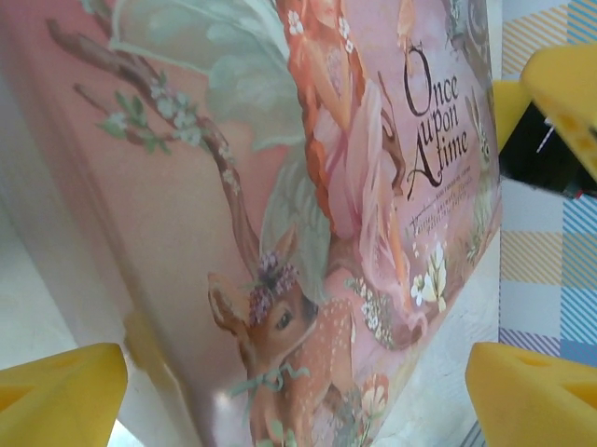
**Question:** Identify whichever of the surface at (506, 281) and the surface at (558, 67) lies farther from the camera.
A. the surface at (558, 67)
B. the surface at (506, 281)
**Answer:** B

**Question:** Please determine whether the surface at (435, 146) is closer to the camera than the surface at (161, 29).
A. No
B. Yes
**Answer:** A

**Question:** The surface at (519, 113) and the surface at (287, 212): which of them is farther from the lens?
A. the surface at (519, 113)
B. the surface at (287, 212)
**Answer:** A

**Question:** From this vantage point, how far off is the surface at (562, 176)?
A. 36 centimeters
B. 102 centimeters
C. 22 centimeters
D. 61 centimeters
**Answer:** C

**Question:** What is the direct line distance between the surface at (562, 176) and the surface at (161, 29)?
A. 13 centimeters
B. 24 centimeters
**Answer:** B

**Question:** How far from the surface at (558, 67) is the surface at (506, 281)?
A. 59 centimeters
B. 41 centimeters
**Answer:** A

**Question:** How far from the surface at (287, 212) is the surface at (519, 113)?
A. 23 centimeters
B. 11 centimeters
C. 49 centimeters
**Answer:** A

